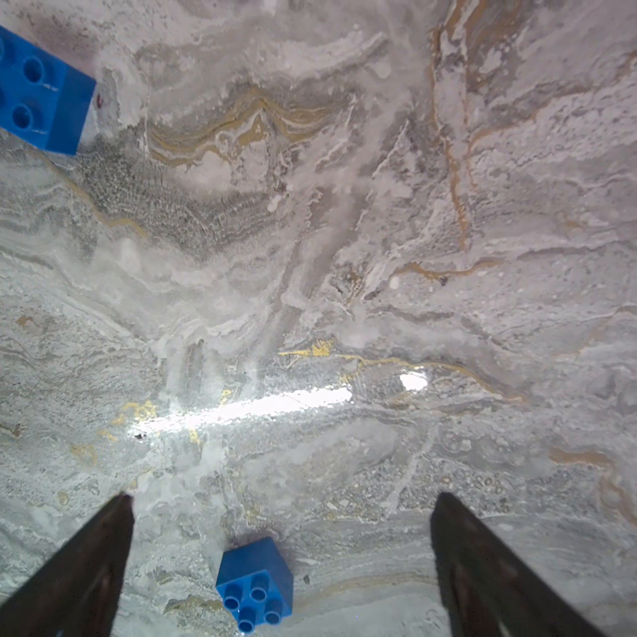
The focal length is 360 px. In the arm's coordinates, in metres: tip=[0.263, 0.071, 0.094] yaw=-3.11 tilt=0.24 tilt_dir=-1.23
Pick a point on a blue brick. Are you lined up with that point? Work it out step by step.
Blue brick: at (256, 584)
Where the gripper would land: (292, 377)
Offset right in the picture: about -0.016 m
Offset up in the picture: about -0.101 m
Picture right, in the arm's axes = (cos(yaw), sin(yaw)) = (cos(-3.11), sin(-3.11)) = (-1.000, -0.032)
Picture up, in the arm's axes = (-sin(yaw), cos(yaw)) = (0.032, -1.000)
Move = offset right * picture right + offset up * picture up = -0.016 * (-1.000, -0.032) + (-0.101) * (0.032, -1.000) = (0.013, 0.102) m
Target = tip + move = (0.263, 0.071) + (0.013, 0.102) = (0.276, 0.173) m
Distance to move = sqrt(0.013^2 + 0.102^2) = 0.103 m
Lined up (within 0.02 m)? 0.103 >= 0.02, so no
